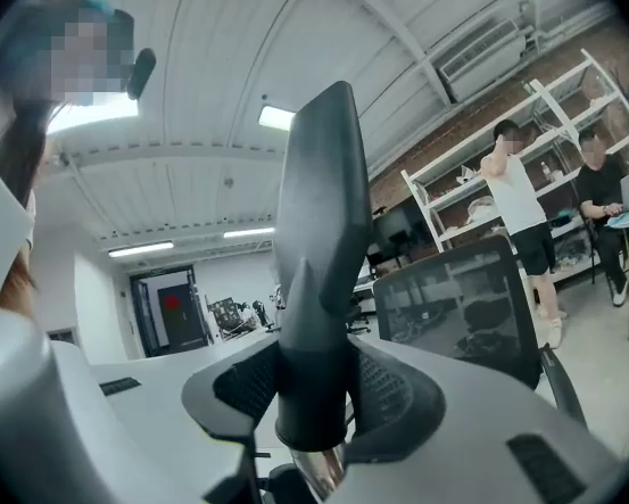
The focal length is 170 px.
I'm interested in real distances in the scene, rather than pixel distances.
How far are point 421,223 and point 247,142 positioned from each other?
8.575ft

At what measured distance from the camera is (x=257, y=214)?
3835 mm

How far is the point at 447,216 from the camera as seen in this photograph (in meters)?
2.19

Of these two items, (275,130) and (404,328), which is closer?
(404,328)

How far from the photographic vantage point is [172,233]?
2.93m

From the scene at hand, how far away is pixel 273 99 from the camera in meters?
1.47

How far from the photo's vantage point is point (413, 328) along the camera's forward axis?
51.9 cm

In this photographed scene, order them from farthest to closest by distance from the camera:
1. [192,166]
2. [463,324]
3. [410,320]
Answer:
[192,166], [410,320], [463,324]

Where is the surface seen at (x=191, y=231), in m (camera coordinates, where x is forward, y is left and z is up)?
(3.171, 2.594, 0.430)

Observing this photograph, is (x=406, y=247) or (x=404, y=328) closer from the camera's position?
(x=404, y=328)

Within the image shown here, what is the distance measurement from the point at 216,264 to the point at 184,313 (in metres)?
2.40

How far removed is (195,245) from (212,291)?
4.993ft

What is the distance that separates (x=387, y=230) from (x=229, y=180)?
265.4 cm

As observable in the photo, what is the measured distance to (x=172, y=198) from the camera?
7.303ft

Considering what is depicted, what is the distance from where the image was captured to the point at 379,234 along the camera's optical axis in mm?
2782

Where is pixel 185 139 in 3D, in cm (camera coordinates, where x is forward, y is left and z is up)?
(147.7, 146.4, 128.4)

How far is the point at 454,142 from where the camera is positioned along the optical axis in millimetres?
1893

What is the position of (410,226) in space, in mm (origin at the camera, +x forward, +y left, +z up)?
(2351, -1415, 370)

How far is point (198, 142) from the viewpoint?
5.270 feet

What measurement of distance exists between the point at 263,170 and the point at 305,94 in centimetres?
130.9

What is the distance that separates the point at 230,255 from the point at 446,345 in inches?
223.74

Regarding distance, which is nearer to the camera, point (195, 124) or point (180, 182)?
point (195, 124)

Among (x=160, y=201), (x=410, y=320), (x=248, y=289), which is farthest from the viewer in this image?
(x=248, y=289)
